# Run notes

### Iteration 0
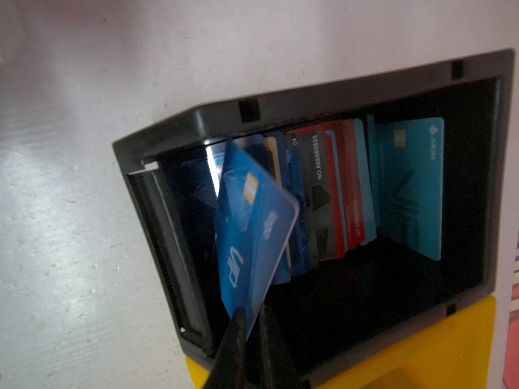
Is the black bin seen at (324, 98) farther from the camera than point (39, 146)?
no
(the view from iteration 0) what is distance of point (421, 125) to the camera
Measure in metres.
0.133 m
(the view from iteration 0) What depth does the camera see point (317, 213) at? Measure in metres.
0.151 m

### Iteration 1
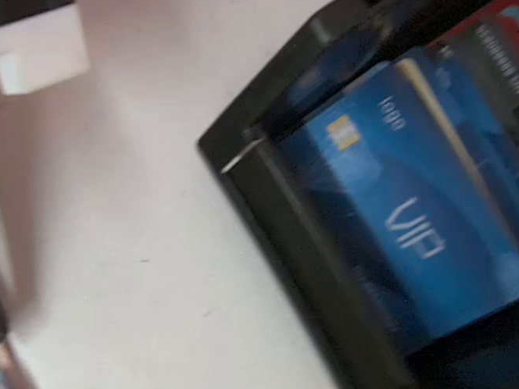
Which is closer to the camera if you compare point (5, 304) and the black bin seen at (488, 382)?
the black bin seen at (488, 382)
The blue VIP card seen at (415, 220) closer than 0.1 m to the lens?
no

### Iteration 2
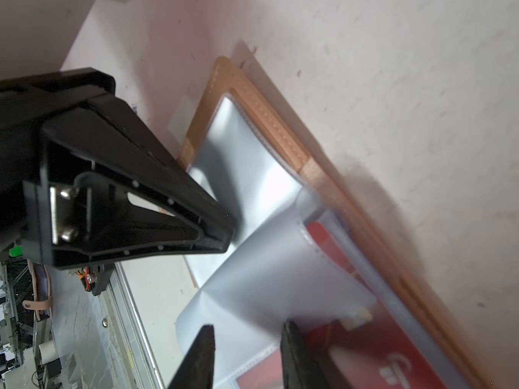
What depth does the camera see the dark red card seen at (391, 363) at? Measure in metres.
0.078 m
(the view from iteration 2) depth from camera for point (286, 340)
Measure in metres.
0.086 m
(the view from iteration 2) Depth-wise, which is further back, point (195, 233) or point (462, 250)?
point (195, 233)
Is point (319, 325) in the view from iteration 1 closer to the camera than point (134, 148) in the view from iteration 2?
no
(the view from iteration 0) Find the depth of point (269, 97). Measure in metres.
0.070 m
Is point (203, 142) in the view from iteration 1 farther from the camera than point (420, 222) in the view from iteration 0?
yes
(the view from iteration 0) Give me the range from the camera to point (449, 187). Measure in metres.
0.128 m
